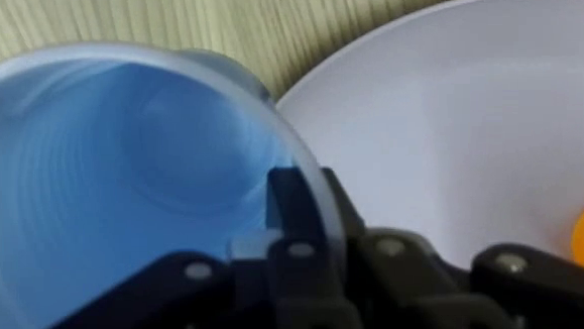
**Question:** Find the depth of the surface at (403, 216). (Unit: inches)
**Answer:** ~14 inches

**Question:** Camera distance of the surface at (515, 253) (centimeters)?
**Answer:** ~13 centimeters

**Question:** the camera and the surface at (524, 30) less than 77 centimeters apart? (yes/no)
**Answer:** yes

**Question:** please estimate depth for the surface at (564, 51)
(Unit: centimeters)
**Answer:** ~32 centimeters

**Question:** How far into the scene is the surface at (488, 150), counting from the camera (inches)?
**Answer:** ~13 inches

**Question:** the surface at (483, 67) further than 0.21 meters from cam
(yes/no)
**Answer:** yes

